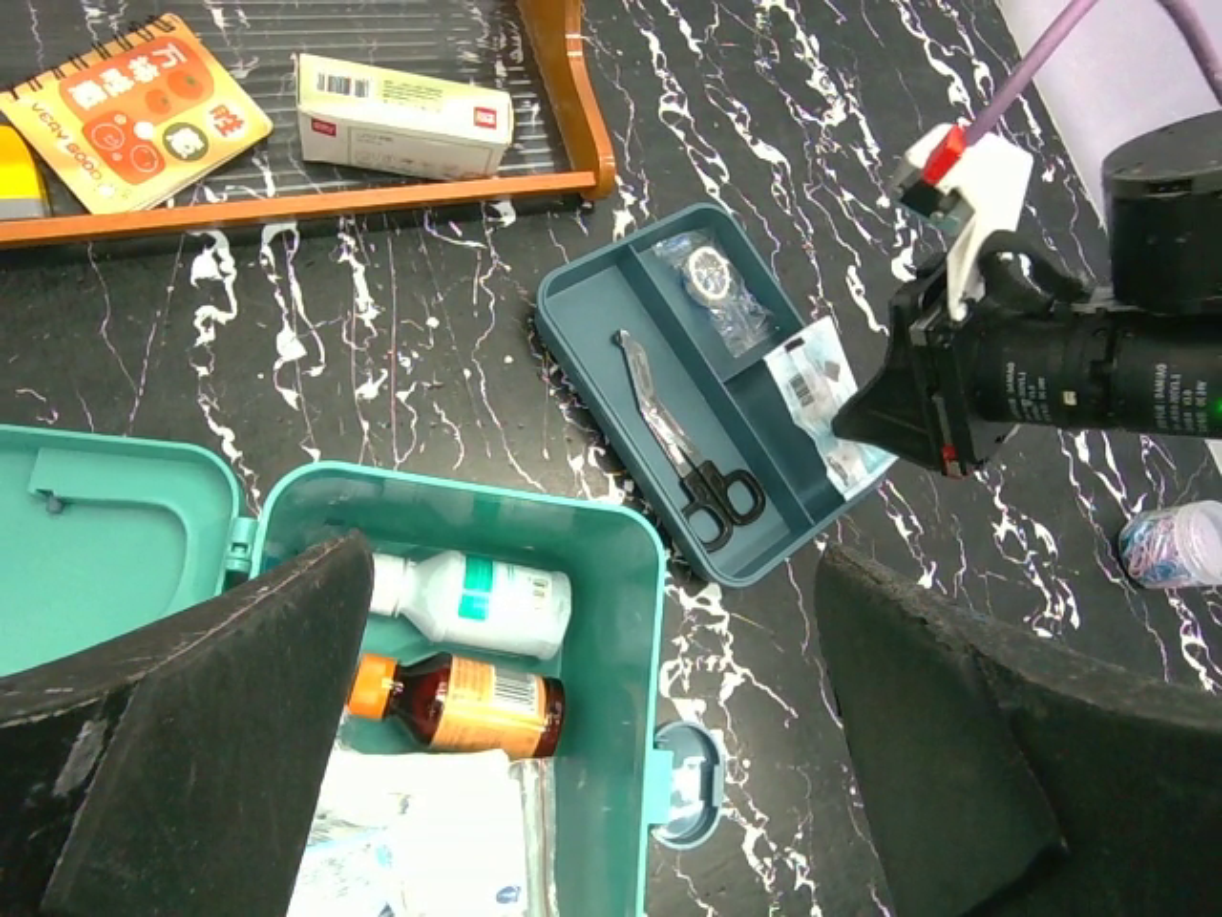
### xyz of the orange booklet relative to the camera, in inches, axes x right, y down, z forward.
(-9.7, -7.2, 15.5)

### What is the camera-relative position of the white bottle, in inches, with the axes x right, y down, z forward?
(-2.4, 2.6, 14.0)

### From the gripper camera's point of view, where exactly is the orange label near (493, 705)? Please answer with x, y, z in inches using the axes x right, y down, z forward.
(-1.9, 4.4, 13.7)

